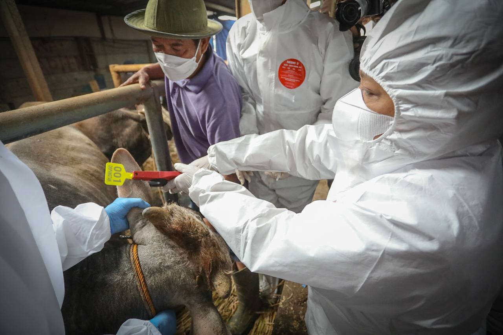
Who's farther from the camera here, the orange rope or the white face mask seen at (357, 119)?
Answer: orange rope
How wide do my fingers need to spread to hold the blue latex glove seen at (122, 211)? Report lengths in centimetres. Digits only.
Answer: 9.0
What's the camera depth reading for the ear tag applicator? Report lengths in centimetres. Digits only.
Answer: 81.3
